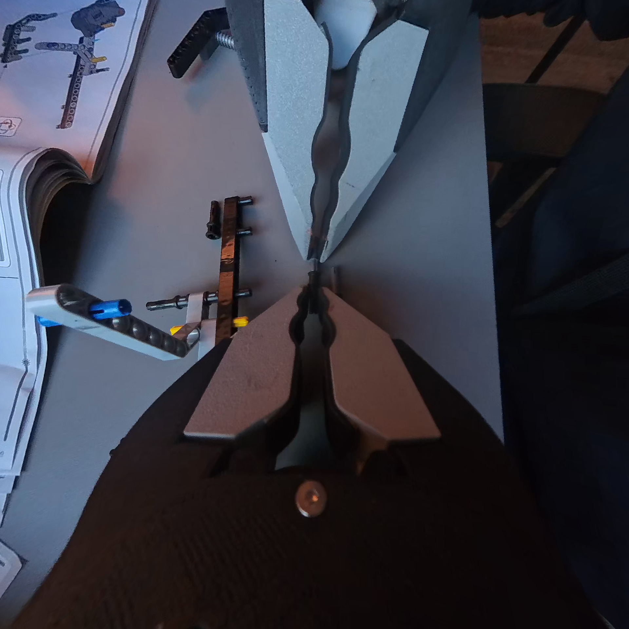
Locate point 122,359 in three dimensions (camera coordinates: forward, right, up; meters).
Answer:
(0.143, -0.105, -0.025)

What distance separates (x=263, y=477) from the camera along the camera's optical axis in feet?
0.177

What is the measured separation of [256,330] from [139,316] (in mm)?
92

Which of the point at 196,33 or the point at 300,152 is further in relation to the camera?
the point at 196,33

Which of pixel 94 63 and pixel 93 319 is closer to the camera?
pixel 93 319

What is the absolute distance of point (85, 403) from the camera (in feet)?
0.452

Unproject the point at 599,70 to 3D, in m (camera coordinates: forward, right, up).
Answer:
(1.156, 1.249, 1.069)

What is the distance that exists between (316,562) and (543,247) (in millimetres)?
228

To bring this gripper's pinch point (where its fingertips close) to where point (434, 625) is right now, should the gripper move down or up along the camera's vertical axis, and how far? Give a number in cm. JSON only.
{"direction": "down", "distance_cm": 5.8}

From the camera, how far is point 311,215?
0.439 feet

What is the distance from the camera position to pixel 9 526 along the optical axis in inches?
4.88

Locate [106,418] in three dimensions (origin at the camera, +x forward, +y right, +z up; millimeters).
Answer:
(136, -108, -54)

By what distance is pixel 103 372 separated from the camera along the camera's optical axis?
0.141 m

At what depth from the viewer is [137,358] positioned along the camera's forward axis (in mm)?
144

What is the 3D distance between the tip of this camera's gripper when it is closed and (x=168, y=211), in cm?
10.4

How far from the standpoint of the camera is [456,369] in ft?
0.481

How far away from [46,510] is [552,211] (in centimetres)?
33.8

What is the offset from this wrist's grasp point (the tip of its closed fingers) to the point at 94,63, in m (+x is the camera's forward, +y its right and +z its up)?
(0.036, -0.156, 0.164)

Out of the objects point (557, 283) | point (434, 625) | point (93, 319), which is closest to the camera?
point (434, 625)

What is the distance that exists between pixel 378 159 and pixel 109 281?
0.160 meters

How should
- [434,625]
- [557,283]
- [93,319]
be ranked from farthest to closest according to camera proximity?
1. [557,283]
2. [93,319]
3. [434,625]

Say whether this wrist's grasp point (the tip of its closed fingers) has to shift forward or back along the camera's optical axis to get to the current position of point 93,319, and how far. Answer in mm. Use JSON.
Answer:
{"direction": "back", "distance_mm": 80}

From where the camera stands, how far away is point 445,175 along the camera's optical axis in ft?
0.576

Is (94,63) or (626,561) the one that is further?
(94,63)

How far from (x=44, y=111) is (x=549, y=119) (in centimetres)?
45.0

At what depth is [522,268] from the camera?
19.5cm

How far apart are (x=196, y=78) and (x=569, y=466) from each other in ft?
1.105
